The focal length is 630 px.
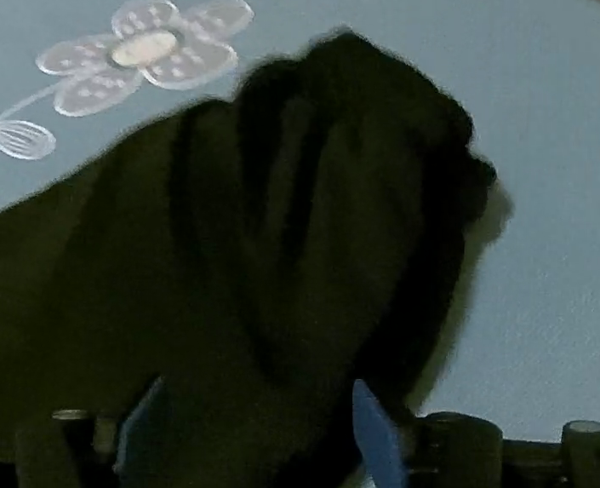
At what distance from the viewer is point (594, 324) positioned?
26.1 centimetres

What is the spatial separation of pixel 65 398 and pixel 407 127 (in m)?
0.189

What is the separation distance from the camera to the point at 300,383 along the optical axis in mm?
239

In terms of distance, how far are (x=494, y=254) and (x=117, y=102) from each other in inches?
10.42

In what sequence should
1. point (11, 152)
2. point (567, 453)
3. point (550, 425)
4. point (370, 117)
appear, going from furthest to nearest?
1. point (11, 152)
2. point (370, 117)
3. point (550, 425)
4. point (567, 453)

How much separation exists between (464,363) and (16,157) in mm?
302

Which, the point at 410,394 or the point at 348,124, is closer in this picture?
the point at 410,394

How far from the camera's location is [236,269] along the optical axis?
277mm

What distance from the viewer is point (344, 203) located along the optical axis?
264 millimetres

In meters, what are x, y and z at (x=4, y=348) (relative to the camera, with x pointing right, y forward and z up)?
(-0.139, 0.274, -0.049)

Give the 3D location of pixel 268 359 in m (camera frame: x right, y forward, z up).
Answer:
(-0.012, 0.251, -0.046)

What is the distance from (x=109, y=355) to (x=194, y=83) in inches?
8.39

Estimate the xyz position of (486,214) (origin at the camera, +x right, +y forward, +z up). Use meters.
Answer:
(0.093, 0.308, 0.015)

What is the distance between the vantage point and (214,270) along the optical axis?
0.913ft

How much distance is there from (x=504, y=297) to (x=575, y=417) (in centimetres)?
6.5

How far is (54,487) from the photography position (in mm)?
74

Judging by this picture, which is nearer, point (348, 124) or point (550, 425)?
point (550, 425)

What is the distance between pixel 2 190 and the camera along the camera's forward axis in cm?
36.4

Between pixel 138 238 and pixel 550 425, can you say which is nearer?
pixel 550 425

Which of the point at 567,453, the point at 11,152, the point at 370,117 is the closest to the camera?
the point at 567,453

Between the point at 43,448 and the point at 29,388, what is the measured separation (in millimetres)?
194

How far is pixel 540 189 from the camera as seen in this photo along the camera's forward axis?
0.314 m

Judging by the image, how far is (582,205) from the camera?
30.4 cm
